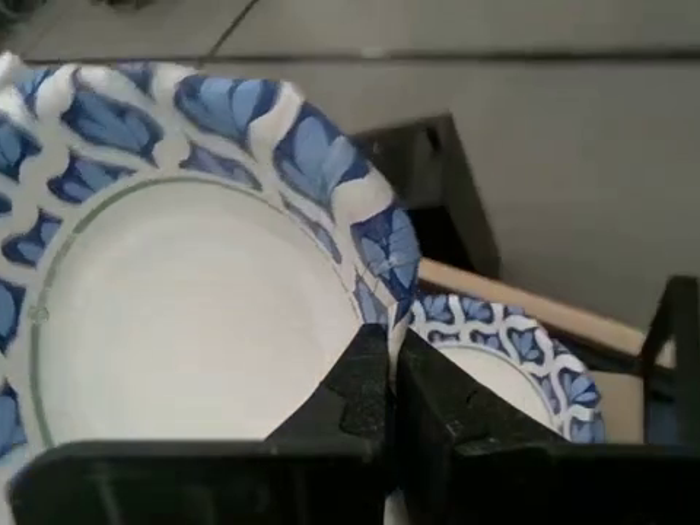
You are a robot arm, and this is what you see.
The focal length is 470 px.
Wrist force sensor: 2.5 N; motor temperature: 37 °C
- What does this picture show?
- A black gripper holds the rim of a white paper plate or bowl with a blue patterned border, with a similar one behind it.
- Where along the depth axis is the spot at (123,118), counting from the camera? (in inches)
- 5.5 in
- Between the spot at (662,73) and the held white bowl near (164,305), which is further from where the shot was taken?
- the spot at (662,73)
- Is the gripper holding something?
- Yes, the gripper is holding something by its rim.
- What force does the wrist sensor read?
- The wrist force sensor reads 2.5 N.
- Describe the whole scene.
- A black gripper at the bottom of the view pinches the rim of a white disposable-looking plate or bowl with a blue leaf-like pattern around its edge. A second one with a similar border sits behind it to the right. In the background are a dark object and a plain greyish surface with dark lines across it.
